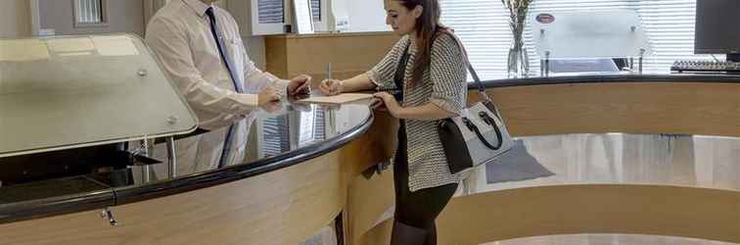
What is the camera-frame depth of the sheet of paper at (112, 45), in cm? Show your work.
Edge pixels: (94, 46), (135, 44)
Real size across the view ≈ 9.4 cm
Apparent size = √((135 - 94)² + (46 - 44)²) = 41 px
Focal length ≈ 750 px
Depth = focal length · real size / apparent size = 750 · 9.4 / 41 = 172.0 cm
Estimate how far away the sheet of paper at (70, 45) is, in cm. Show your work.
Edge pixels: (48, 46), (93, 44)
Real size across the view ≈ 10.4 cm
Apparent size = √((93 - 48)² + (46 - 44)²) = 45 px
Depth = focal length · real size / apparent size = 750 · 10.4 / 45 = 173.3 cm
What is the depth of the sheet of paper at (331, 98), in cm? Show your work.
Edge pixels: (298, 102), (373, 96)
Real size across the view ≈ 26.7 cm
Apparent size = √((373 - 298)² + (102 - 96)²) = 75 px
Depth = focal length · real size / apparent size = 750 · 26.7 / 75 = 267.0 cm
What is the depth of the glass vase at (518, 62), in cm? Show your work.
Edge pixels: (518, 47), (518, 77)
Real size across the view ≈ 15.4 cm
Apparent size = 77 - 47 = 30 px
Depth = focal length · real size / apparent size = 750 · 15.4 / 30 = 385.0 cm
